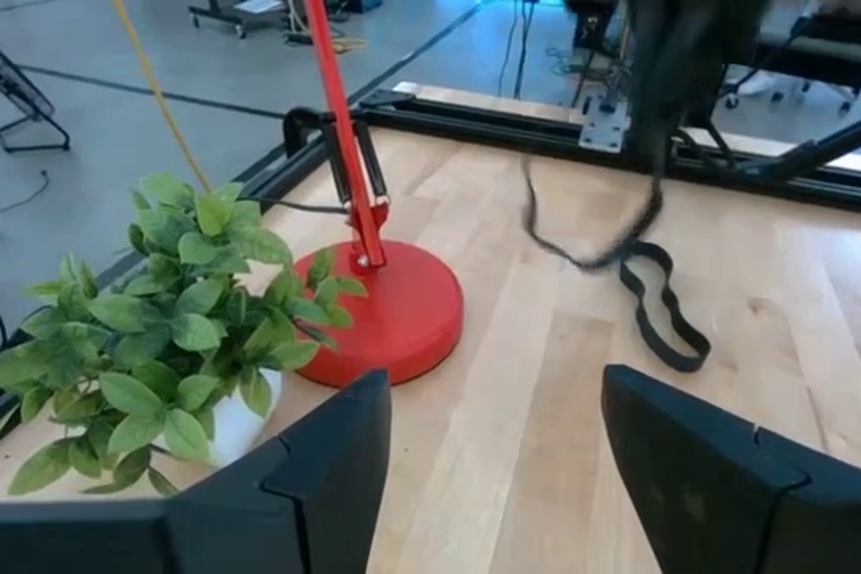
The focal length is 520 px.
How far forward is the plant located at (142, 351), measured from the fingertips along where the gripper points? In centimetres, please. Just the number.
9.6

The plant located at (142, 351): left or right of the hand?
left

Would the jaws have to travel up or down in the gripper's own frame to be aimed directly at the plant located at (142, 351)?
down

